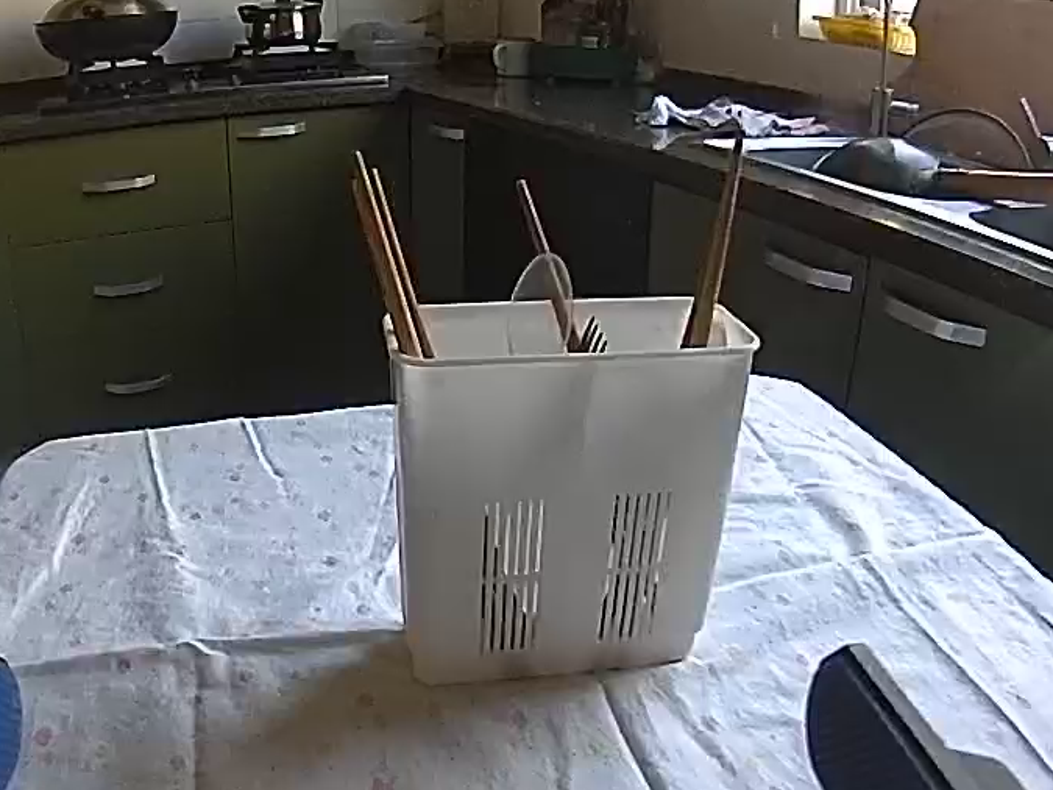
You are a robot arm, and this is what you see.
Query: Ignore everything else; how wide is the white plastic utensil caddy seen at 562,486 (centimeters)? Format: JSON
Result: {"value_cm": 14}
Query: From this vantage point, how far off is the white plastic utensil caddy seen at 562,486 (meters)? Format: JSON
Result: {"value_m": 0.38}
